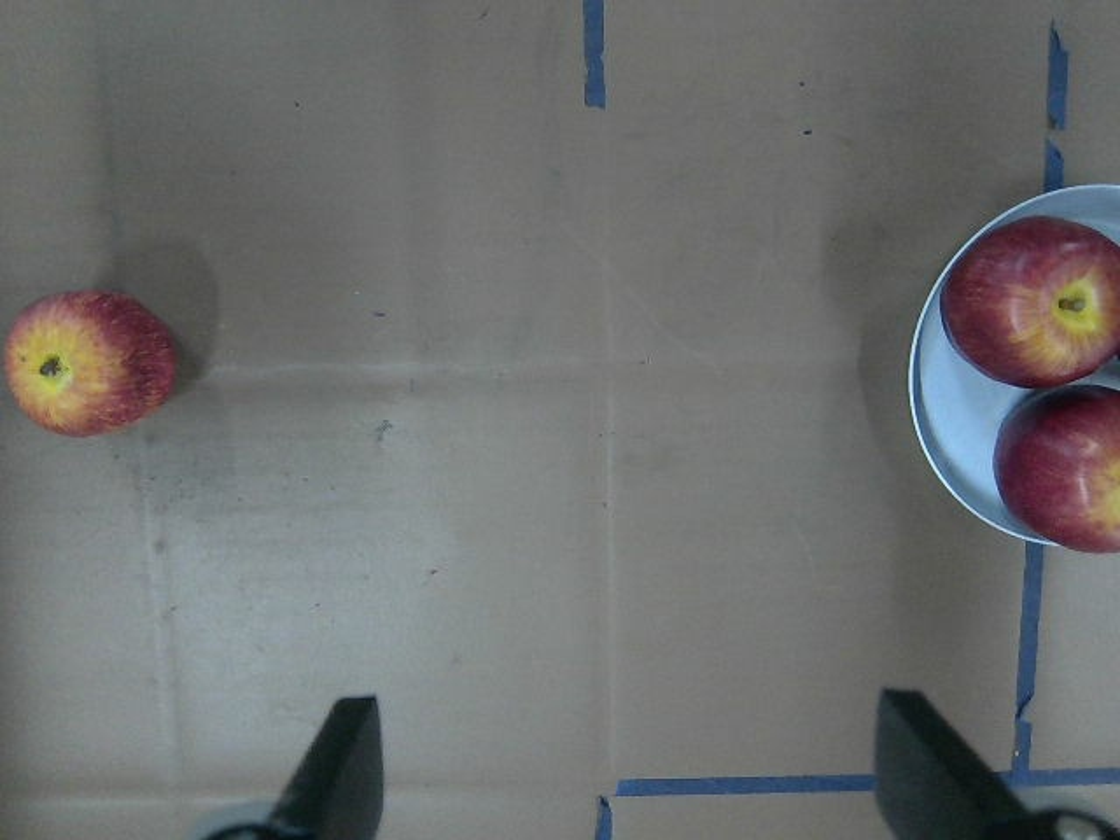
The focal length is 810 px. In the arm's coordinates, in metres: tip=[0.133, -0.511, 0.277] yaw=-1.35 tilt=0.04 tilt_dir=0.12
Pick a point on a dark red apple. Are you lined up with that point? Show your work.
Dark red apple: at (1033, 296)
Where the gripper would land: (588, 498)
Error right in the picture ≈ 0.193 m
Error up in the picture ≈ 0.095 m
Picture right, in the arm's axes = (cos(yaw), sin(yaw)) = (cos(-1.35), sin(-1.35)) = (0.219, -0.976)
Picture up, in the arm's axes = (-sin(yaw), cos(yaw)) = (0.976, 0.219)
Move = error right × picture right + error up × picture up = 0.193 × (0.219, -0.976) + 0.095 × (0.976, 0.219) = (0.135, -0.168) m
Goal = tip + move = (0.133, -0.511) + (0.135, -0.168) = (0.268, -0.679) m
Length of the move = √(0.135² + (-0.168)²) = 0.216 m
Lined up (within 0.02 m)? 0.216 ≥ 0.02, so no
